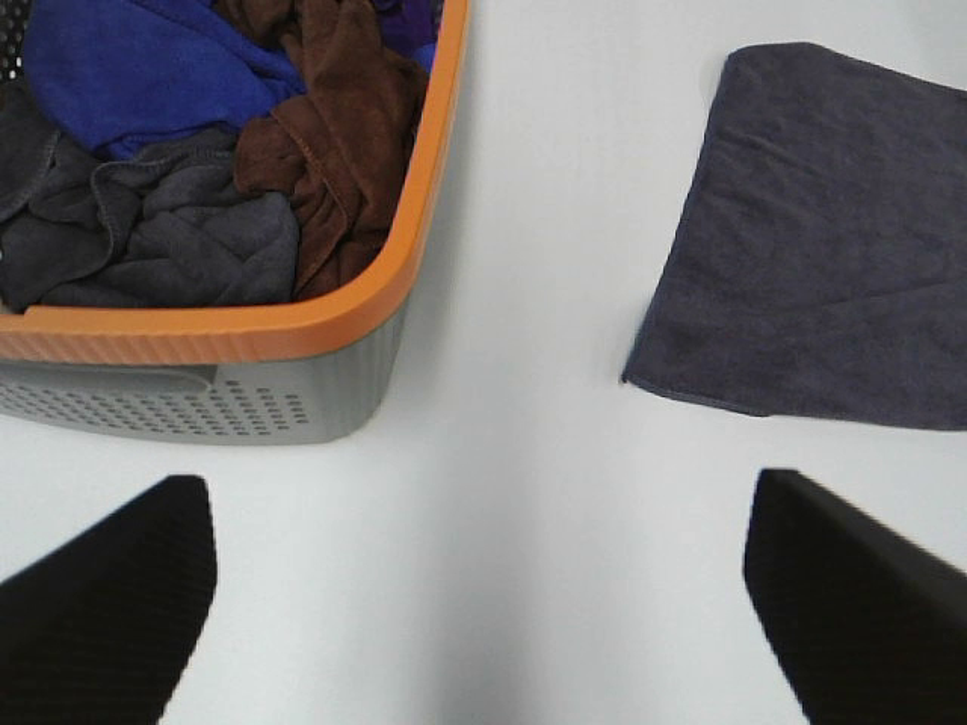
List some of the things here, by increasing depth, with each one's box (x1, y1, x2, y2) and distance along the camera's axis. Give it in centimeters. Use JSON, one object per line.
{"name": "gray laundry basket", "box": [0, 0, 468, 444], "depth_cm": 29.1}
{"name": "dark gray crumpled cloth", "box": [0, 82, 299, 311], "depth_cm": 38.1}
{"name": "brown cloth", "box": [215, 0, 428, 299], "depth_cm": 39.8}
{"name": "blue cloth", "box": [24, 0, 305, 159], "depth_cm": 41.2}
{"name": "blue cloth", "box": [411, 42, 437, 72], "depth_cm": 47.0}
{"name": "dark gray folded cloth", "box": [624, 44, 967, 429], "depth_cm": 49.8}

